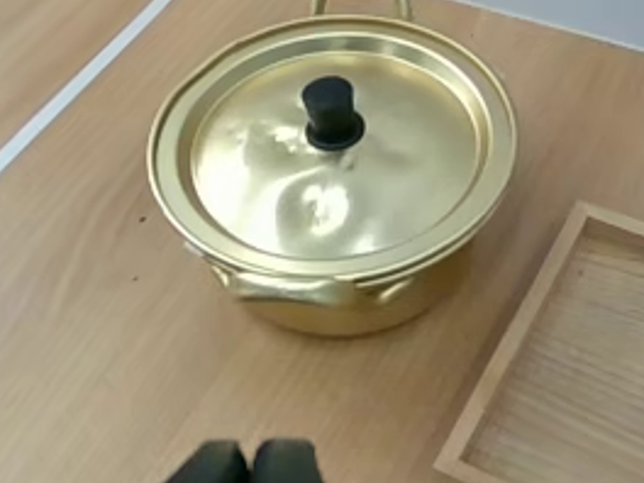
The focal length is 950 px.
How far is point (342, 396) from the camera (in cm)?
43.4
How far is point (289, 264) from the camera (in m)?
0.387
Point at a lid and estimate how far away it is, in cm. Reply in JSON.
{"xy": [335, 147], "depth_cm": 42.6}
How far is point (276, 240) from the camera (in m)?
0.403
